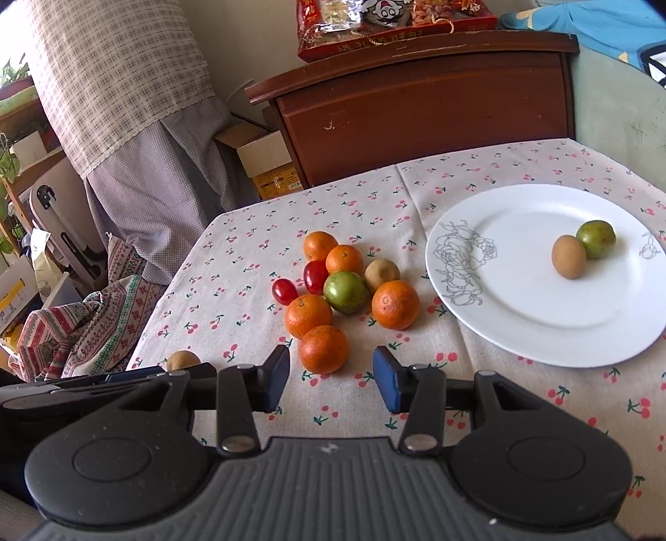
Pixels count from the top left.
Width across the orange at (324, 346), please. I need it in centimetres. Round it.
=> 3 centimetres
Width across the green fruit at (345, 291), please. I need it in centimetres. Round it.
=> 3 centimetres
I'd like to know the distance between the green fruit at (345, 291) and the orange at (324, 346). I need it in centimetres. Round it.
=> 5 centimetres
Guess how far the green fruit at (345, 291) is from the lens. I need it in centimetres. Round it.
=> 21 centimetres
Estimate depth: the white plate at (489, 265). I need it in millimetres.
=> 203 millimetres
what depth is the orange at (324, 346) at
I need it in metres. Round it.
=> 0.18 metres
